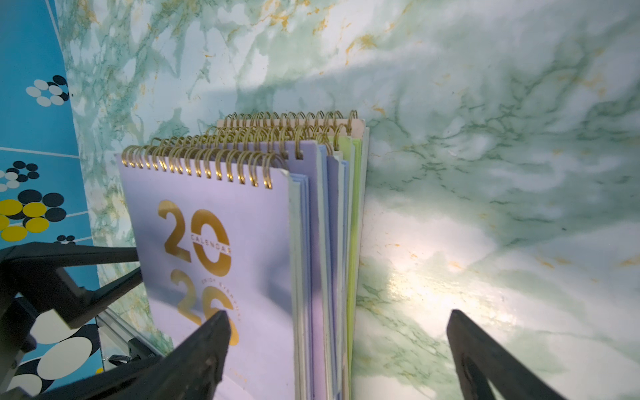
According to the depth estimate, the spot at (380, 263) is 15.9 centimeters from the camera.
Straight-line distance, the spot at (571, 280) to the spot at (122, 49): 50.2 centimeters.
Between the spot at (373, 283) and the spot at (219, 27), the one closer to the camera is the spot at (373, 283).
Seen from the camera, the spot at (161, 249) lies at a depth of 15.4 centimeters.
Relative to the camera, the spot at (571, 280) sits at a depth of 11.1 centimeters.
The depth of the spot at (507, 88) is 11.5 centimeters.
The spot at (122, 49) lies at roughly 30.3 centimeters from the camera.
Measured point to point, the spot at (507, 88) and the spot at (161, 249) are 22.9 centimeters apart.
